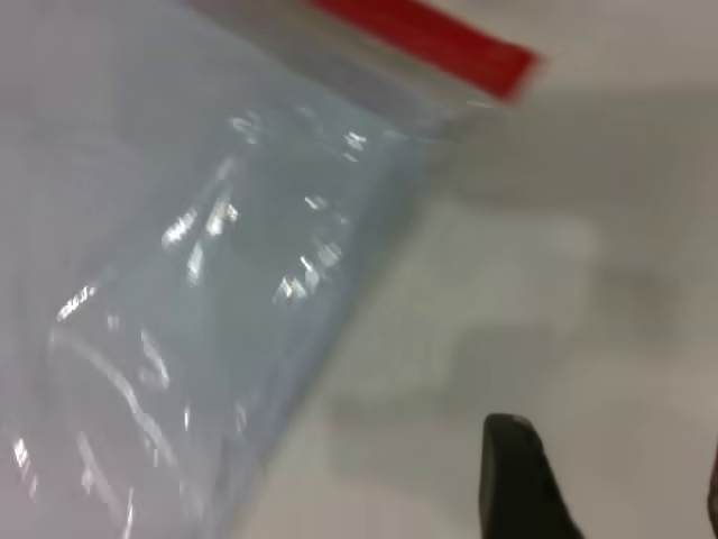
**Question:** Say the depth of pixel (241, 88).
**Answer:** About 17.5 centimeters.

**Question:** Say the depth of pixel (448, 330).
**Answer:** About 17.3 centimeters.

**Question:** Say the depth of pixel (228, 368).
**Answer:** About 18.4 centimeters.

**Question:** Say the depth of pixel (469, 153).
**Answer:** About 16.6 centimeters.

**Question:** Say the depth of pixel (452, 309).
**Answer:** About 17.2 centimeters.

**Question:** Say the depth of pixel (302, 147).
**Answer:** About 17.5 centimeters.

